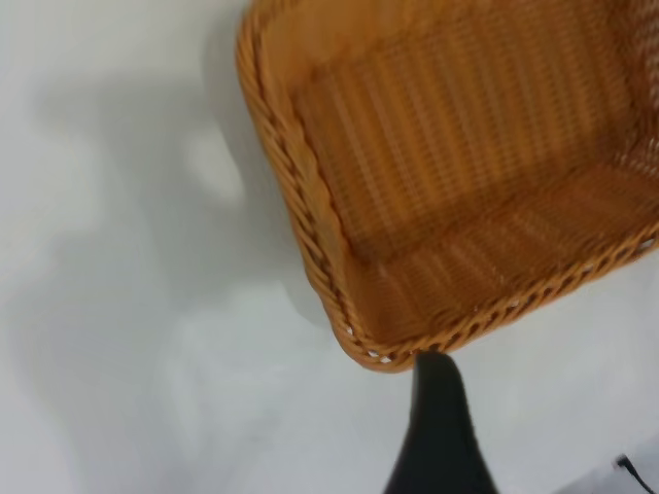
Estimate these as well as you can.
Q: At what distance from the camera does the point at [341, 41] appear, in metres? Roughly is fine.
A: About 0.36 m.
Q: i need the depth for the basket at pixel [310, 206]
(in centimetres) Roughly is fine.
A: About 32 cm.
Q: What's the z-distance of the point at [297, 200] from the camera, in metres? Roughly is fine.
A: About 0.32 m.
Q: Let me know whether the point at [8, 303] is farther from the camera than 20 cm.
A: Yep.
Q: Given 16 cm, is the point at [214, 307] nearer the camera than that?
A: Nope.
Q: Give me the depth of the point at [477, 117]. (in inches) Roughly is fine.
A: About 16 in.
